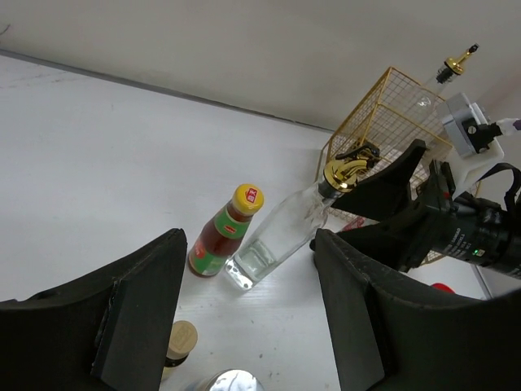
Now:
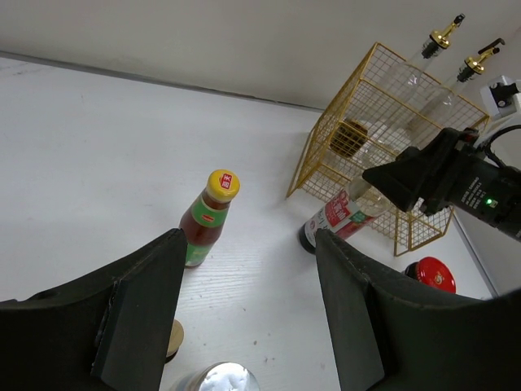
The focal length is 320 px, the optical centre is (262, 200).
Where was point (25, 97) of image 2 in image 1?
[61, 103]
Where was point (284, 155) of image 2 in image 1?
[300, 173]
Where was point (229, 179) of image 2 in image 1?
[254, 194]
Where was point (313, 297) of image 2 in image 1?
[322, 314]
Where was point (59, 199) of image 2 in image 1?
[86, 202]
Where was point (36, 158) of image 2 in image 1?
[66, 161]
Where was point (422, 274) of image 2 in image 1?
hidden
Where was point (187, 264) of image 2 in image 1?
[202, 272]
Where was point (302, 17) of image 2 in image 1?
[325, 43]
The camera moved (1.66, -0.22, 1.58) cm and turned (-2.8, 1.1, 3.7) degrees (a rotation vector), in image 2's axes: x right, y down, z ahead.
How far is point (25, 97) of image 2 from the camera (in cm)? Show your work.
Match in image 1: (61, 103)
Lens distortion: small
Without the rotation = (61, 103) rotated by (2.8, -1.1, -3.7) degrees = (43, 98)
Shift in x = 43 - 25 = 18 px
Pixels from centre = 43 - 262 = -219 px
Depth = (focal length × move right - pixels from centre × move ahead) / shift = (320 × 1.66 - (-219) × 1.58) / 18 = (531.2 - (-346.02)) / 18 = 877.22 / 18 = 48.7 cm
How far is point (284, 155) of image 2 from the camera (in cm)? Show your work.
Match in image 1: (300, 173)
Lens distortion: small
Without the rotation = (300, 173) rotated by (2.8, -1.1, -3.7) degrees = (292, 155)
Shift in x = 292 - 284 = 8 px, too small to triangulate
Depth ≈ 65.8 cm
